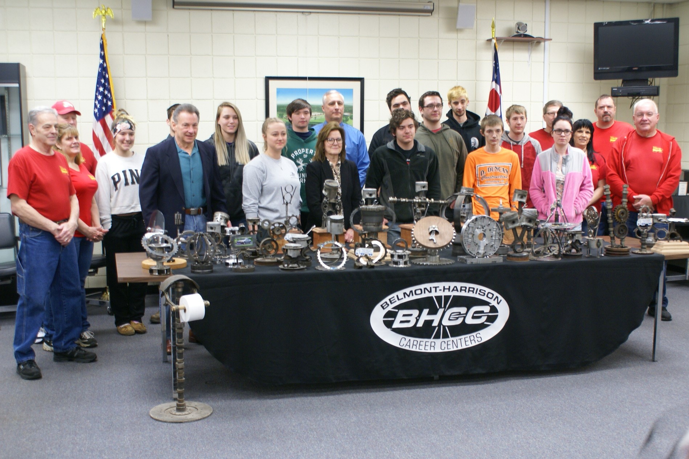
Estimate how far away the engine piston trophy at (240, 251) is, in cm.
484.6
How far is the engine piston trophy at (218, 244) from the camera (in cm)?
523.7
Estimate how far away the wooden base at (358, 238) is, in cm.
559.6
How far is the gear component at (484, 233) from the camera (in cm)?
525.0
